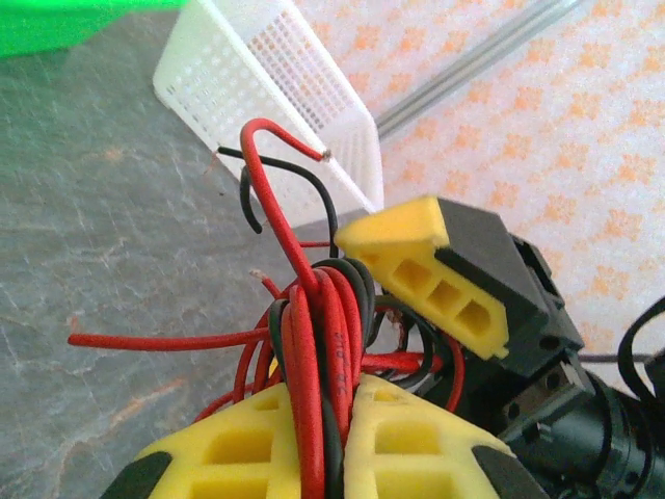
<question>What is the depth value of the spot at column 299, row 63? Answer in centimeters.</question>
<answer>Depth: 61.2 cm.</answer>
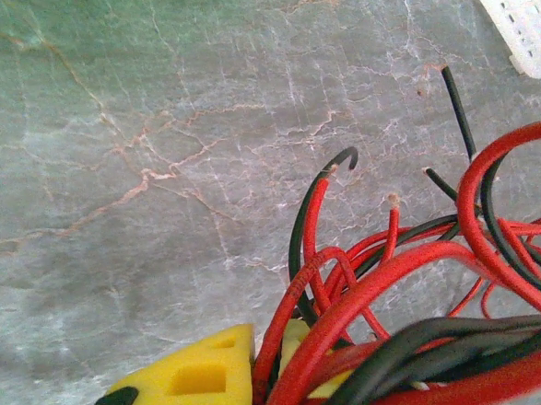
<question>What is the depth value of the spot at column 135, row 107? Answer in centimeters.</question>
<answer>Depth: 15.6 cm.</answer>
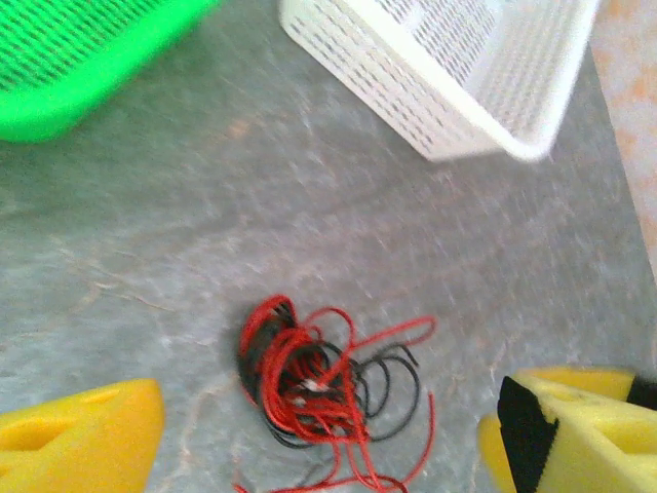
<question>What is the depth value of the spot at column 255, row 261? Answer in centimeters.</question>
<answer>Depth: 29.6 cm.</answer>
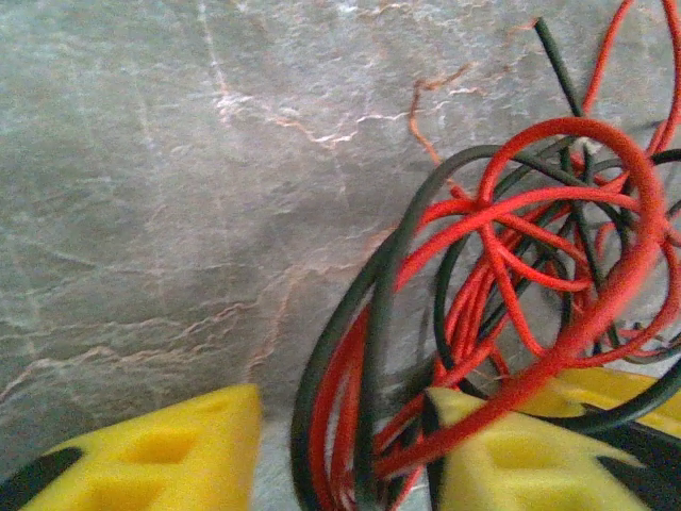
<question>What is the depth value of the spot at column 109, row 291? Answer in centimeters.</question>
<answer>Depth: 8.1 cm.</answer>
